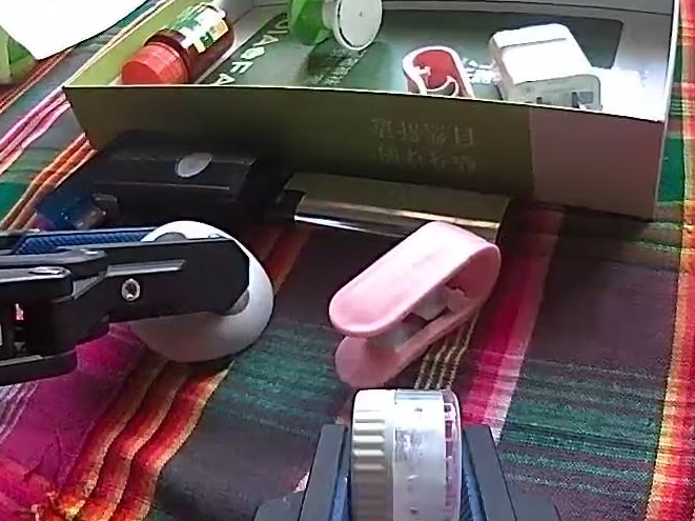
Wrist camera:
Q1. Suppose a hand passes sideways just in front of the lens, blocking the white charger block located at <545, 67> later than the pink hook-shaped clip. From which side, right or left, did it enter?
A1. left

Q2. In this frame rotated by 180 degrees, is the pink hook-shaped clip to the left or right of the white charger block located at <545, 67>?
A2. right

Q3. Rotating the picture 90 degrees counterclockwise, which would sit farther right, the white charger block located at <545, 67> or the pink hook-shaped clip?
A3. the pink hook-shaped clip

